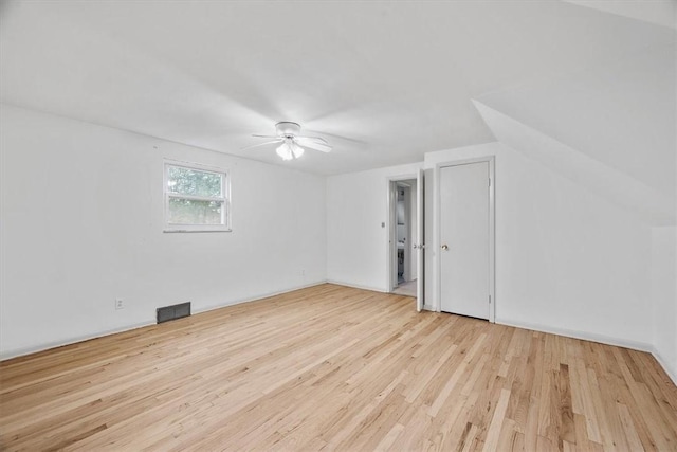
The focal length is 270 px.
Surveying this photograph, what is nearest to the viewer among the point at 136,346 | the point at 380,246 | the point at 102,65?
the point at 102,65

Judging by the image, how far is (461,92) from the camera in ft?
7.38

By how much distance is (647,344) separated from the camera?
2.72m

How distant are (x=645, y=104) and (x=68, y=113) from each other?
181 inches

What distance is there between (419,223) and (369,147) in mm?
1357

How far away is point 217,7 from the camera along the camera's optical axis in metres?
1.37

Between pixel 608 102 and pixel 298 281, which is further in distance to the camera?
pixel 298 281

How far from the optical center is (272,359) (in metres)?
2.60

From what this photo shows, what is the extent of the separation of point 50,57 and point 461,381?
381 cm

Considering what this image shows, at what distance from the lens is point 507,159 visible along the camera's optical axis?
348 cm

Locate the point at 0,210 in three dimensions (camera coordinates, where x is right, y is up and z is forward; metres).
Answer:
(-3.17, 0.15, 2.54)

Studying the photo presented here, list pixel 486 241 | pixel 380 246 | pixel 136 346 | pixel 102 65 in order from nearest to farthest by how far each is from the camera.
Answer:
1. pixel 102 65
2. pixel 136 346
3. pixel 486 241
4. pixel 380 246

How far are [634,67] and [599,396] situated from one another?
222cm

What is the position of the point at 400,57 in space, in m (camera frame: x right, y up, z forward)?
(0.40, 1.10, 1.77)

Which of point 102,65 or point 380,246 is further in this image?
point 380,246

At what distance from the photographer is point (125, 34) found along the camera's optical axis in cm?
158

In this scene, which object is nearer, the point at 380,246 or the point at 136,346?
the point at 136,346

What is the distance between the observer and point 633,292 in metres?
2.80

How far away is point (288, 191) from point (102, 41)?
3.71 metres

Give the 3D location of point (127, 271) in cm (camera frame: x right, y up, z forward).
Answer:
(-257, -55, 330)

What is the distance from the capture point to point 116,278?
3.22 metres

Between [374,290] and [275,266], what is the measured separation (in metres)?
1.98

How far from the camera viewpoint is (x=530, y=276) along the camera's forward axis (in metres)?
3.35
